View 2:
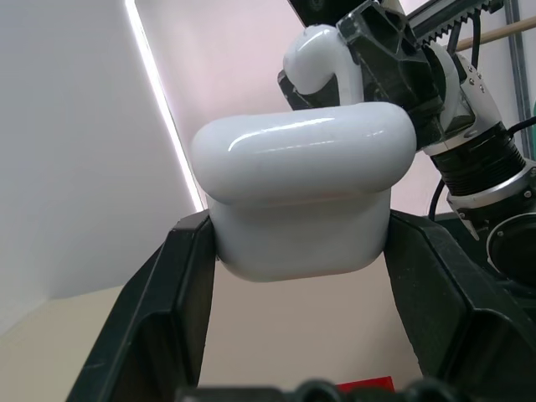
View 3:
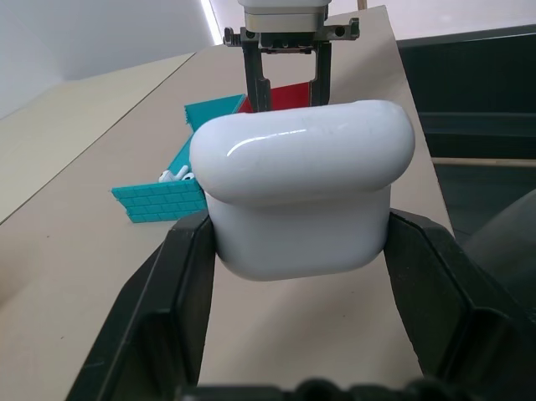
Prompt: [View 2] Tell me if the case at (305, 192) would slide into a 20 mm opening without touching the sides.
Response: no

